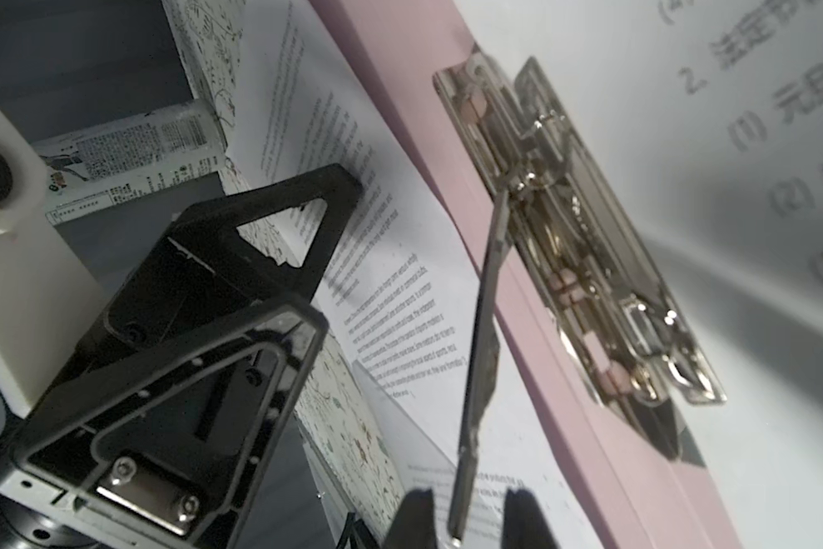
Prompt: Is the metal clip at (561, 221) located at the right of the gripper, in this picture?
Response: Yes

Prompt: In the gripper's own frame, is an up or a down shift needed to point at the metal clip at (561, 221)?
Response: Up

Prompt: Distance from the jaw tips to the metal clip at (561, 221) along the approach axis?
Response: 4.2 centimetres

